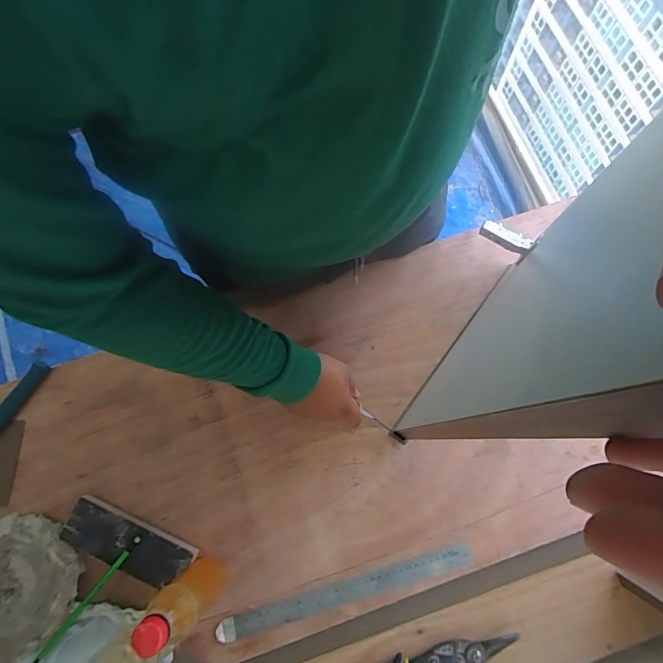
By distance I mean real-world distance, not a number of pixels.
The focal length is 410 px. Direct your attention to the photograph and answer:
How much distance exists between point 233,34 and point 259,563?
0.580m

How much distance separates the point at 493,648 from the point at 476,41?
636mm

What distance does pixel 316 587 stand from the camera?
538 mm

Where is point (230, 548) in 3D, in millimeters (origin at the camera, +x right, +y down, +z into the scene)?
(-136, 292, 551)

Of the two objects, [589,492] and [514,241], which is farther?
[514,241]

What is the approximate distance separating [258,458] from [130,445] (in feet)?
0.606

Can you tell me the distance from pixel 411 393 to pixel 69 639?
0.544m

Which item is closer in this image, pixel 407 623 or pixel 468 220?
pixel 407 623

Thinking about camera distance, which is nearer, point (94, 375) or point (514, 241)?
point (514, 241)

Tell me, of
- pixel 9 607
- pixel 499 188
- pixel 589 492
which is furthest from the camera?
pixel 499 188

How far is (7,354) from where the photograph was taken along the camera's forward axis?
1.335m

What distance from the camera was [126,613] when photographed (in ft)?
1.701

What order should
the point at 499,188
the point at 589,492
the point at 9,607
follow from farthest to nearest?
1. the point at 499,188
2. the point at 9,607
3. the point at 589,492

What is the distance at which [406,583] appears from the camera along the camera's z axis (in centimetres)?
53.6

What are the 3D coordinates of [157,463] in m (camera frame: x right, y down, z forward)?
(-0.247, 0.188, 0.583)

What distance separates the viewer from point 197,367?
0.397m

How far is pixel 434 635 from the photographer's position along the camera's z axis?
0.522 metres

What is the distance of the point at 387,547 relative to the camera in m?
0.545

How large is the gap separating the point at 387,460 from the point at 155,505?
0.325m

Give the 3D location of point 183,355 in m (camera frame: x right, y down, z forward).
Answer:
(-0.135, 0.022, 0.374)

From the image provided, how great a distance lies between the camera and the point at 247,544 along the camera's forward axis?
553 mm

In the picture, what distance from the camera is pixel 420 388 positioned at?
0.602m

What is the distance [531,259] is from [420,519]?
1.236 feet
